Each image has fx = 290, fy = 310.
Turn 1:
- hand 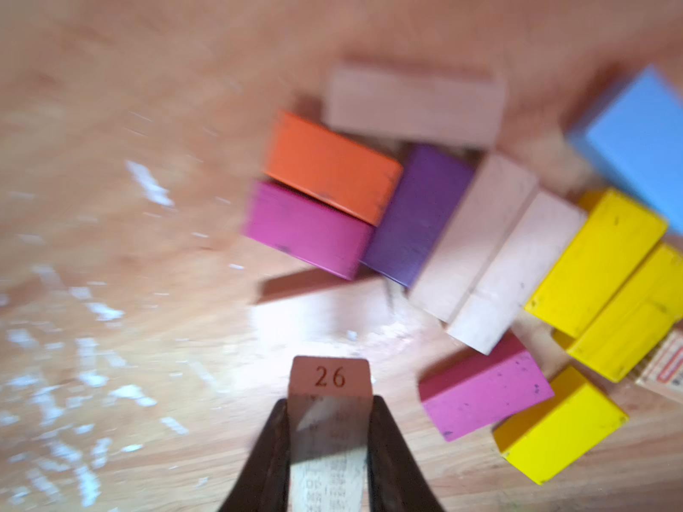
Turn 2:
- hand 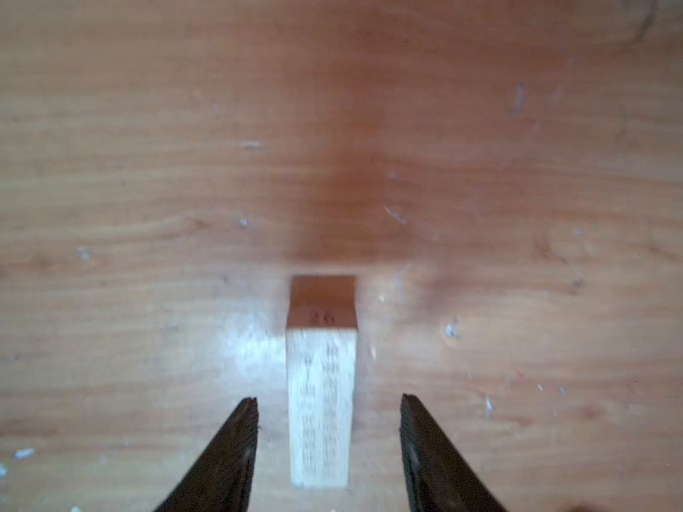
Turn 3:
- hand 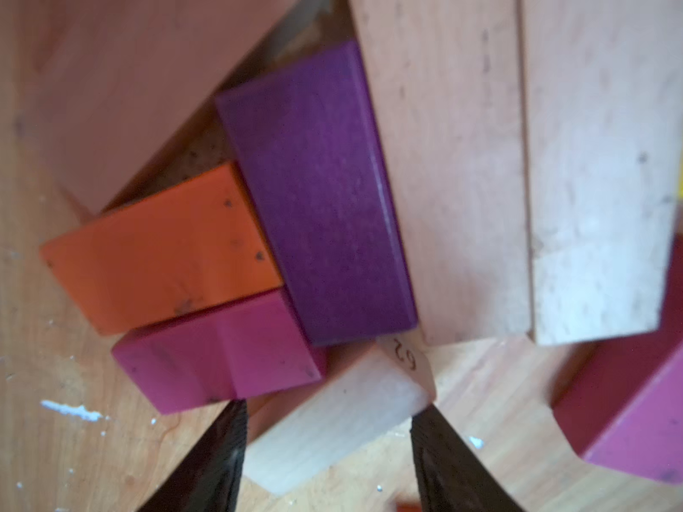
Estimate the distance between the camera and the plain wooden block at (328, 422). 0.086 metres
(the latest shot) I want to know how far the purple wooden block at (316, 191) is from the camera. 0.060 metres
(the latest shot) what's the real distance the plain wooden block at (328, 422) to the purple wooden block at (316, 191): 0.064 metres
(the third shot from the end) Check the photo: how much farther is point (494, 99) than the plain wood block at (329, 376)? 0.044 metres
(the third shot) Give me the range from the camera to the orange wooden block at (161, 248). 0.070 metres
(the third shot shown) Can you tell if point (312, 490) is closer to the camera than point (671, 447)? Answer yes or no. no
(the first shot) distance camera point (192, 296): 0.179 metres
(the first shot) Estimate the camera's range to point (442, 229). 0.139 metres
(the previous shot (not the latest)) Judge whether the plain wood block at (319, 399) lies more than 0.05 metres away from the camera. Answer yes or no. yes
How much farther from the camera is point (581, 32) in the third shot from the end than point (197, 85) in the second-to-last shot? 0.044 metres
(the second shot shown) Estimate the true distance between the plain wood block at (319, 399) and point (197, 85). 0.104 metres
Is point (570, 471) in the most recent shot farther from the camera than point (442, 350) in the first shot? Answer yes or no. no
